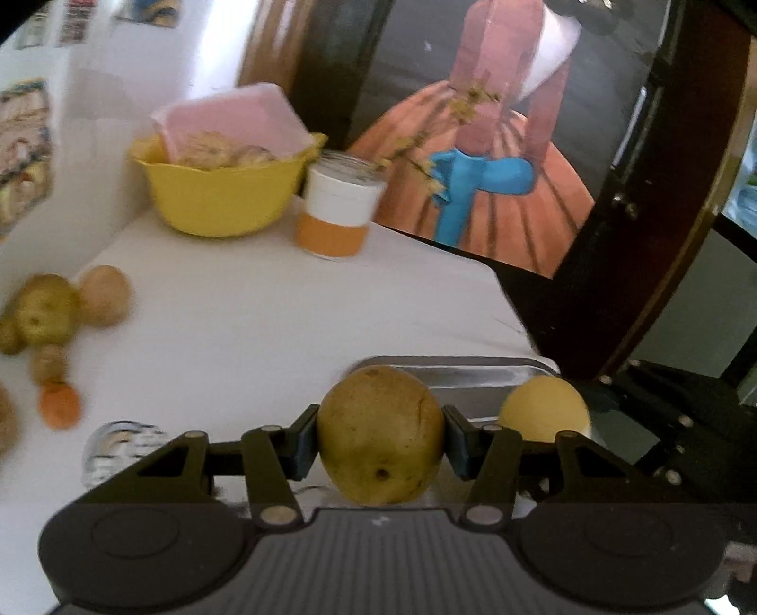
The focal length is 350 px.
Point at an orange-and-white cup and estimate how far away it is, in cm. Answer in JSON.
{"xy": [338, 206], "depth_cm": 34.1}
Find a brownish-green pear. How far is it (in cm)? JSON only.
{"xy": [381, 433], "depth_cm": 11.3}
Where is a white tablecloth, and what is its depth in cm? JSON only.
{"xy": [265, 322], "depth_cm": 27.4}
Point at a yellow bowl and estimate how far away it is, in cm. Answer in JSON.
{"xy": [218, 199], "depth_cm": 28.6}
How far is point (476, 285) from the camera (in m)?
0.45
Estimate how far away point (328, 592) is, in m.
0.04
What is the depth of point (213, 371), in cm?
21.9
